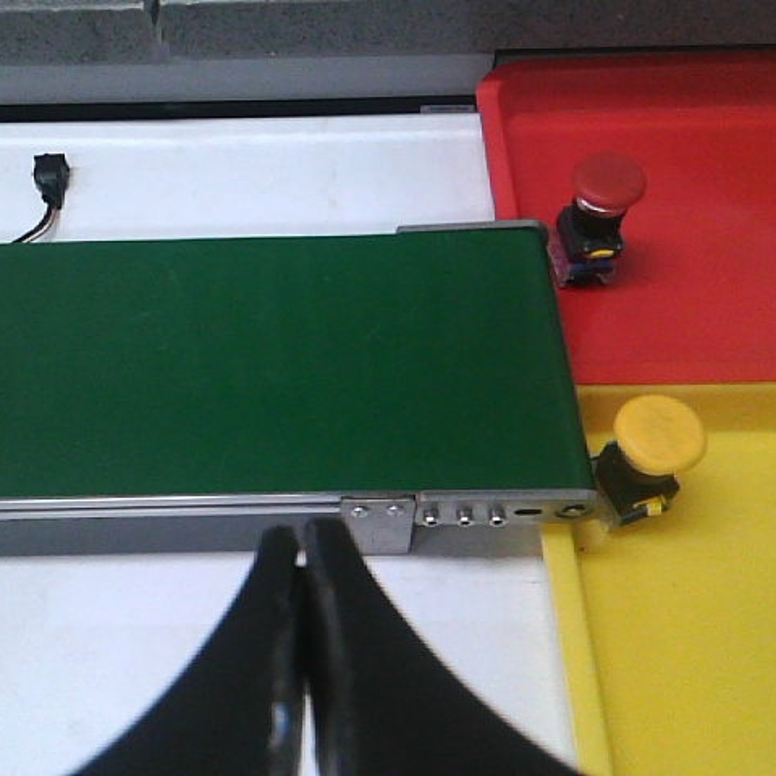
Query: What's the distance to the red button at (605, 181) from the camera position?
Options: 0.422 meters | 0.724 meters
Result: 0.422 meters
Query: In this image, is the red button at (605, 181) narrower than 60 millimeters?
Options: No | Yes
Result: Yes
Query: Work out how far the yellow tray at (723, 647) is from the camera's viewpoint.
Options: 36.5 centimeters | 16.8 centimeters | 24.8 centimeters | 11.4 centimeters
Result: 36.5 centimeters
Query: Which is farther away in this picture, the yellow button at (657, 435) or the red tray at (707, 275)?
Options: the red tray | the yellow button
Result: the red tray
